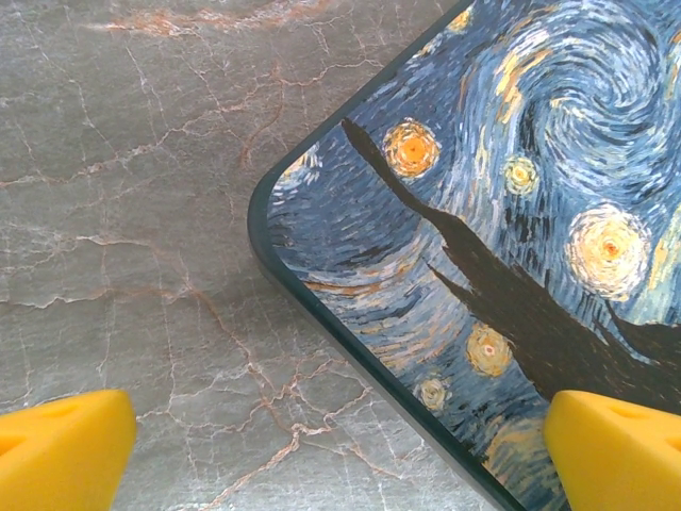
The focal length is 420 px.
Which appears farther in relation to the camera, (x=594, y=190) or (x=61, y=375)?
(x=61, y=375)

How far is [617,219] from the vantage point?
0.101 meters

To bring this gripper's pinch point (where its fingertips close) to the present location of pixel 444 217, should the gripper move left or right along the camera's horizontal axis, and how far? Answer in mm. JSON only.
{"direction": "right", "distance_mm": 23}

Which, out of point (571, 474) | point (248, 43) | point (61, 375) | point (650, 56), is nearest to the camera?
point (571, 474)

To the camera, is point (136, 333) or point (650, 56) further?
point (136, 333)

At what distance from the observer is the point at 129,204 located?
150 mm

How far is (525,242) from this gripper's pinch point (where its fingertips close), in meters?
0.057

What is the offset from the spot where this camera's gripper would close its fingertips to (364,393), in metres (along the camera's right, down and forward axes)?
(0.010, 0.018, 0.066)

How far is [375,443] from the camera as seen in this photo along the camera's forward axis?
15.9 cm

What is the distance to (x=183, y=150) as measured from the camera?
0.155 metres

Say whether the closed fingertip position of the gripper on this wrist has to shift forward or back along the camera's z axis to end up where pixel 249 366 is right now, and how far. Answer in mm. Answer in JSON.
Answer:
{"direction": "forward", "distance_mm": 59}

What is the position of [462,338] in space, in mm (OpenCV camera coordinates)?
(28, 18, 92)

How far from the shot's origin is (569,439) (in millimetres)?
86

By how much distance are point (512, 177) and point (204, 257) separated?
0.107 metres

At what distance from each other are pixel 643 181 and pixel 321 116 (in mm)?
111

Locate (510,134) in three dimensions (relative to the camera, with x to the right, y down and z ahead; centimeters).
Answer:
(4.1, -2.9, 9.9)

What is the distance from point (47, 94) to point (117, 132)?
0.088 feet

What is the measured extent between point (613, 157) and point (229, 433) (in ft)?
0.477

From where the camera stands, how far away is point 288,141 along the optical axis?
0.537 ft

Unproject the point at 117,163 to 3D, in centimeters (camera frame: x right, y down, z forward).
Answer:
(-7.9, -3.4, 15.0)

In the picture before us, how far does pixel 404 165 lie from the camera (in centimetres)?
9.4

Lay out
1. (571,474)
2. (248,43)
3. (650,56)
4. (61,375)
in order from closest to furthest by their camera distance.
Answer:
(571,474) → (650,56) → (61,375) → (248,43)

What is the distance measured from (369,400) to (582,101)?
0.120 m

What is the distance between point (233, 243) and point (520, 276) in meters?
0.101

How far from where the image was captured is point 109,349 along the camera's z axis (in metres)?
0.143

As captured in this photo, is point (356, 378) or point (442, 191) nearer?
point (442, 191)

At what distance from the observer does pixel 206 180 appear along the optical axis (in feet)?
0.512
